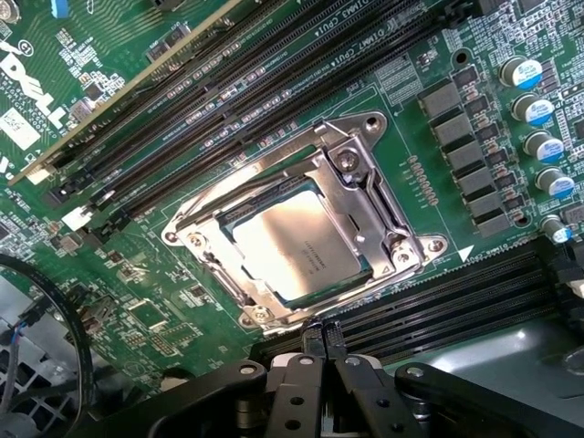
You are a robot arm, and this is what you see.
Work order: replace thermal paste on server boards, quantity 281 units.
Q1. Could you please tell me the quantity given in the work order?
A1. 281 units

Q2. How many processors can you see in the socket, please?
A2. There is one processor in the socket.

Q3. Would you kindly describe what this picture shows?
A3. A black gripper reaches towards a green circuit board with a silver-topped processor held in a metal socket frame, with long black memory slots on either side.

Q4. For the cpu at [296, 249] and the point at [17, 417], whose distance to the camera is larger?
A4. the point at [17, 417]

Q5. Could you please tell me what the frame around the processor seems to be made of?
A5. It seems to be made of shiny, silver-coloured metal.

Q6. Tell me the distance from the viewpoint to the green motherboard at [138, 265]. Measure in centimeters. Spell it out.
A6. sixteen centimetres

